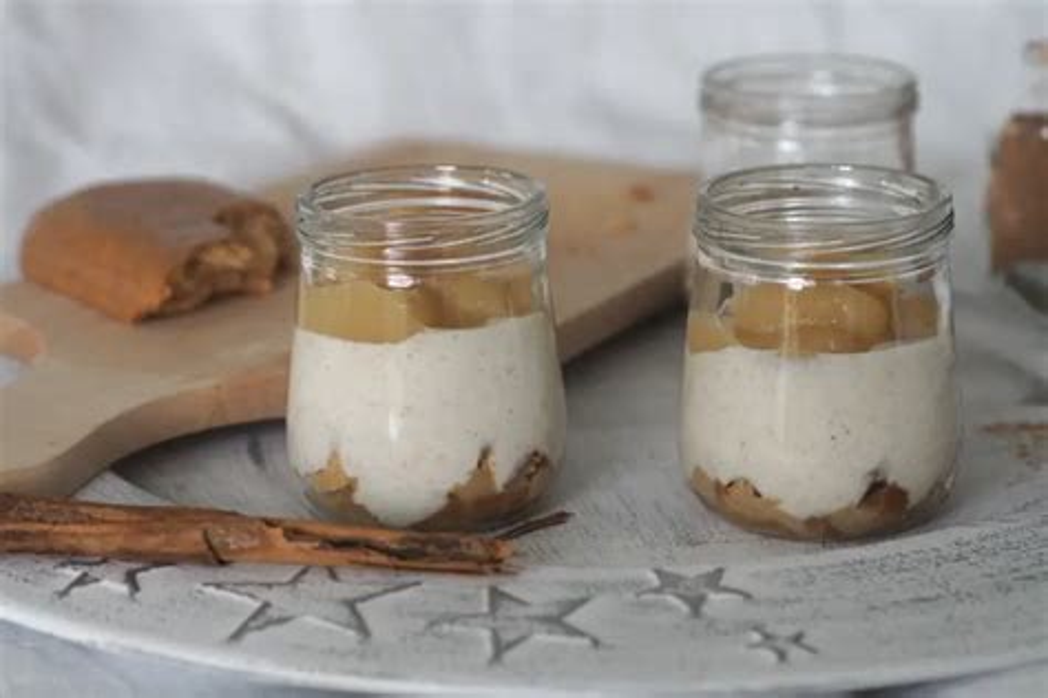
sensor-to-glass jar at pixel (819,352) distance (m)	0.76
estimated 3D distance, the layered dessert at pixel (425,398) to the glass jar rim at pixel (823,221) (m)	0.11
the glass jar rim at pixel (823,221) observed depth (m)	0.80
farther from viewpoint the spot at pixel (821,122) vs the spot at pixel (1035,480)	spot at pixel (821,122)
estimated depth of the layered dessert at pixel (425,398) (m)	0.77
